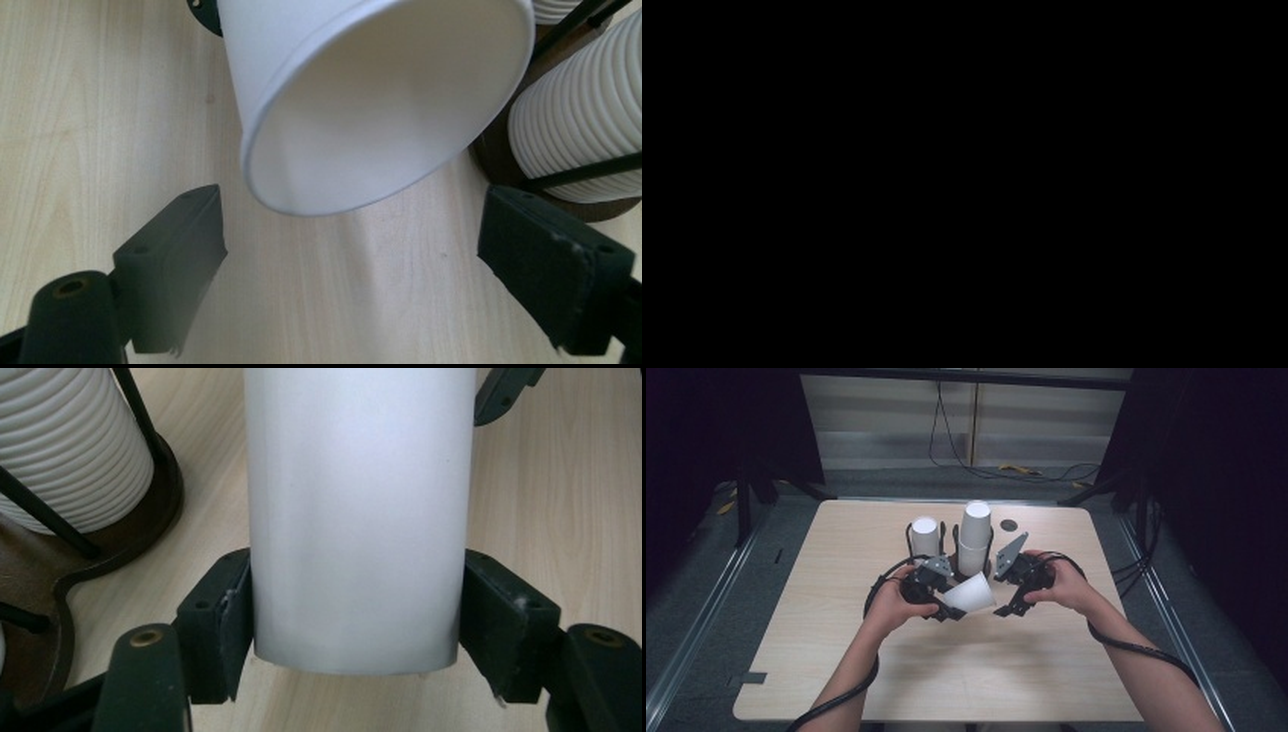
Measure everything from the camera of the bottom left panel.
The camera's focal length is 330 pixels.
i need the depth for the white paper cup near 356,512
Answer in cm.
About 6.6 centimeters.
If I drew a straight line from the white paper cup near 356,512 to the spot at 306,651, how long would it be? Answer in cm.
About 3.2 centimeters.
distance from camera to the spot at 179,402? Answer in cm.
About 23.0 centimeters.
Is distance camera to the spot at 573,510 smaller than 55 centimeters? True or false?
True.
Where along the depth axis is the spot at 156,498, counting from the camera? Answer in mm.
About 182 millimeters.
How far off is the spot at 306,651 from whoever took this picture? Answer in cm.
About 7.2 centimeters.
